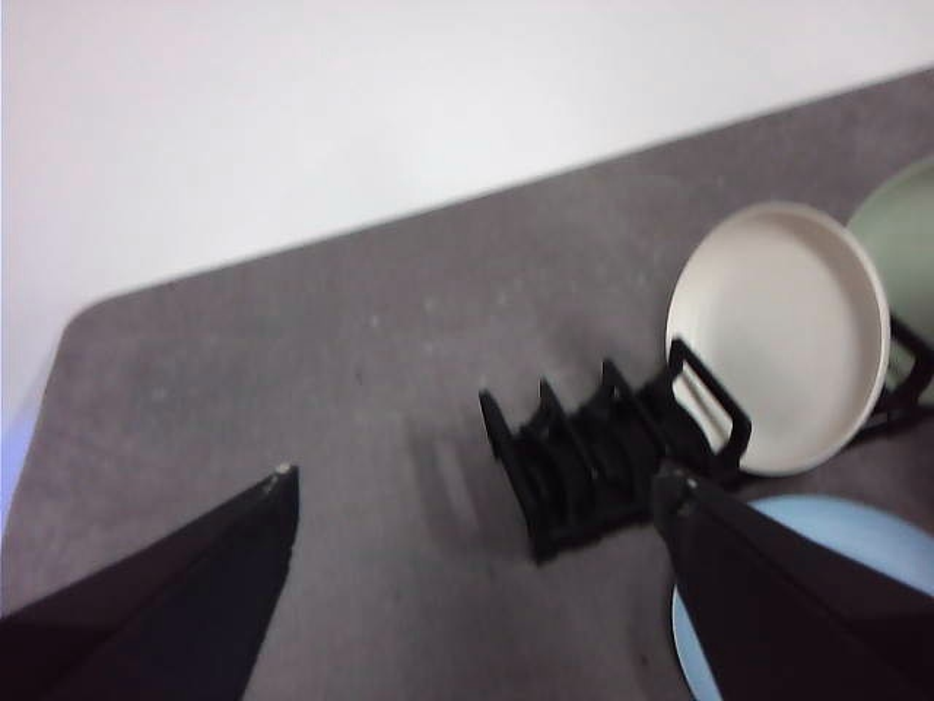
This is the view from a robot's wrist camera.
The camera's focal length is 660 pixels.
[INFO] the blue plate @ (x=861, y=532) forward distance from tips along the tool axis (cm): 28.4
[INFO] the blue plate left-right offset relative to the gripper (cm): right by 27.3
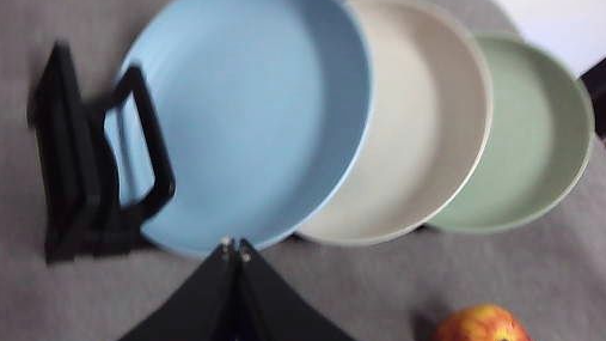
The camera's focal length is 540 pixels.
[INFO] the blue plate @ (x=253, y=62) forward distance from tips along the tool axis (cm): 26.9
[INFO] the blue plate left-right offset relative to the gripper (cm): right by 1.4
